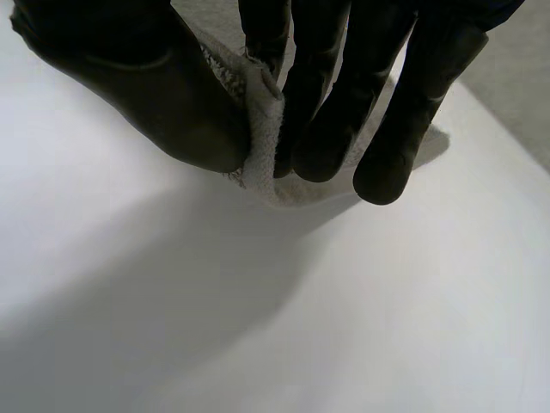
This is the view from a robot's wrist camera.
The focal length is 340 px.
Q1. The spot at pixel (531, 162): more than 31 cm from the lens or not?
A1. Yes.

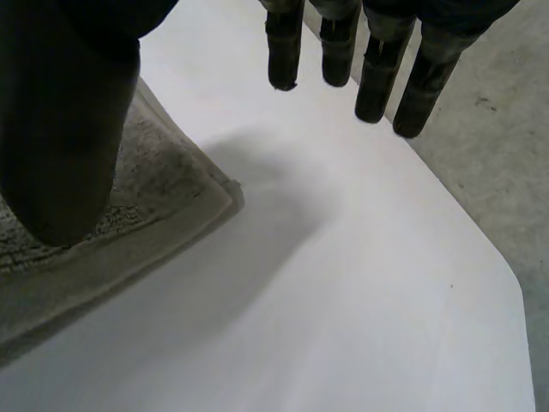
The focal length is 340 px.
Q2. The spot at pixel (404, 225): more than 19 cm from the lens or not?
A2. Yes.

